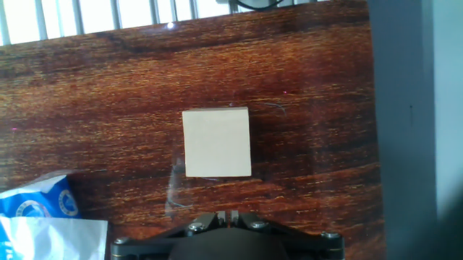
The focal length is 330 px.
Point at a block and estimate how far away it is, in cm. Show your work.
Position in the image: (215, 126)
Endpoints: (215, 108), (218, 176)
Size in the image = √((218 − 215)² + (176 − 108)²) = 68 px
Actual size ≈ 6.0 cm
Depth = focal length × actual size / size in the image = 330 × 6.0 / 68 = 29.1 cm
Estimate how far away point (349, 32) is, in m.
0.335
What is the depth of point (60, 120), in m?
0.349
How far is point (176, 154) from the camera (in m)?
0.349
